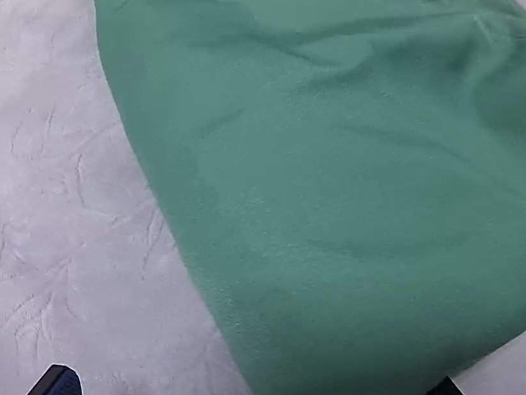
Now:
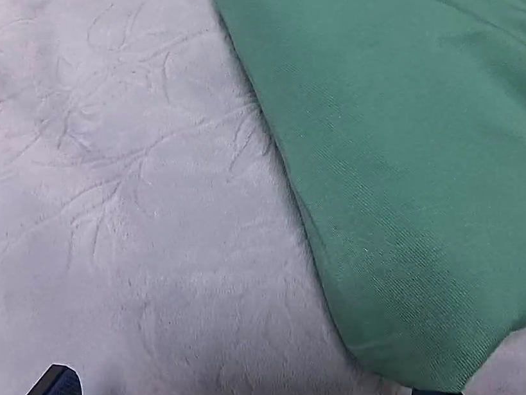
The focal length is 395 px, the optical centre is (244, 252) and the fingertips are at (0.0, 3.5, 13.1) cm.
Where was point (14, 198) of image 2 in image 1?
out of view
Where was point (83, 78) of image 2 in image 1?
[11, 191]
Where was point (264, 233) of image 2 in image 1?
[182, 322]
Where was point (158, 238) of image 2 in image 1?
[89, 339]
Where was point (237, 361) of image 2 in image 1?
out of view
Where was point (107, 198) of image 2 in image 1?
[42, 308]
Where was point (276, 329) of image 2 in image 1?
out of view
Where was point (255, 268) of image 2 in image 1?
[178, 357]
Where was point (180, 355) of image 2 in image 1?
out of view
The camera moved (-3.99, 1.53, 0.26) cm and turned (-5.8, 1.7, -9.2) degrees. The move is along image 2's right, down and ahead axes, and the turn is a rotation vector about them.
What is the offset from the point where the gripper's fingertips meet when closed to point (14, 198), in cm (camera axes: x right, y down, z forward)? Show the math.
In image 1: out of view, so can't triangulate
Depth by eye ≈ 15.3 cm
Right of the camera ≈ -10.2 cm
Down from the camera ≈ -2.4 cm
From the fingertips = (right, down, depth) - fingertips = (-10.2, -2.4, 15.3) - (0.0, 3.5, 13.1) = (-10.2, -5.9, 2.2) cm
Would closing now pinch that exact spot? no
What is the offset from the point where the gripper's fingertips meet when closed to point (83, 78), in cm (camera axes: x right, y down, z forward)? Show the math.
In image 1: (11, 191)
Lens distortion: too large to triangulate
Depth by eye ≈ 16.6 cm
Right of the camera ≈ -7.8 cm
Down from the camera ≈ -8.4 cm
From the fingertips = (right, down, depth) - fingertips = (-7.8, -8.4, 16.6) - (0.0, 3.5, 13.1) = (-7.8, -11.9, 3.5) cm
Would closing now pinch that exact spot? no
